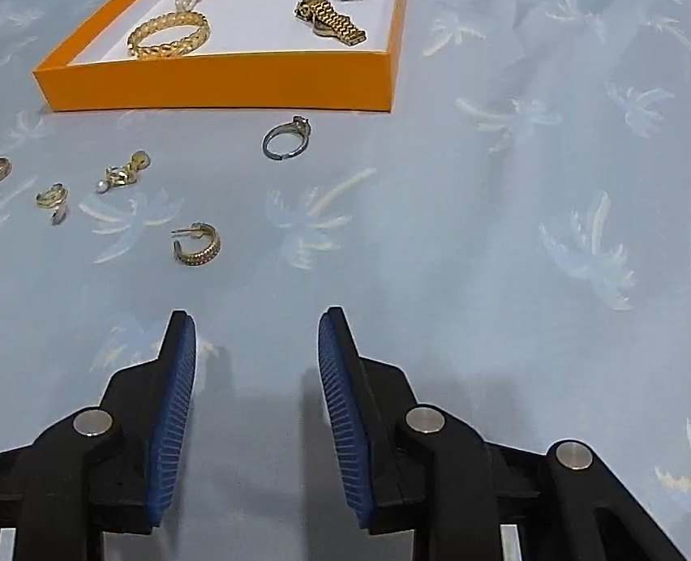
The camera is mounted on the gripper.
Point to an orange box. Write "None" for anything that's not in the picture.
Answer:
<221, 85>
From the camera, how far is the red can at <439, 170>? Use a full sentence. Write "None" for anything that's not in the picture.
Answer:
None
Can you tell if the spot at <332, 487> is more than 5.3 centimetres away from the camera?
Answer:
Yep.
